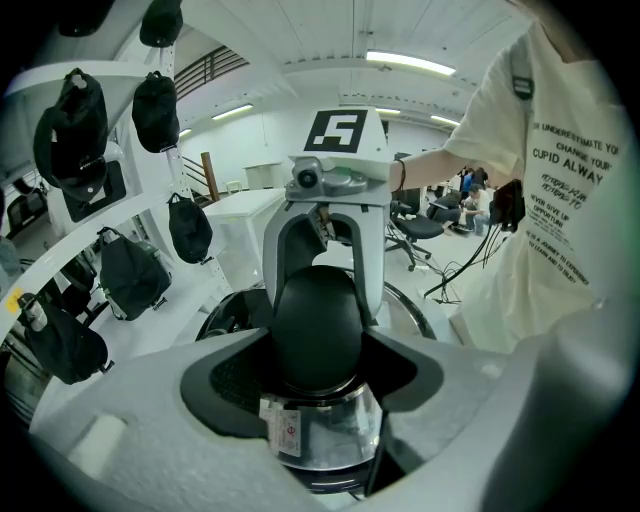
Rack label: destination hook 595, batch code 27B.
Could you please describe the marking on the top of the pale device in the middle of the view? It has a black square with a blocky white shape inside it.
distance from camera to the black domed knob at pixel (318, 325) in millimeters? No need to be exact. 94mm.
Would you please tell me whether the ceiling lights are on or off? They are on
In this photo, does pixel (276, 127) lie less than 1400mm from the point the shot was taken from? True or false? false
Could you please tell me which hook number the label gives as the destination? The label gives hook 595 as the destination.
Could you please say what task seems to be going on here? Possibly handling hanging black items
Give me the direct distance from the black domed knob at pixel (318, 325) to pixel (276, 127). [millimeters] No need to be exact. Roughly 4503mm.
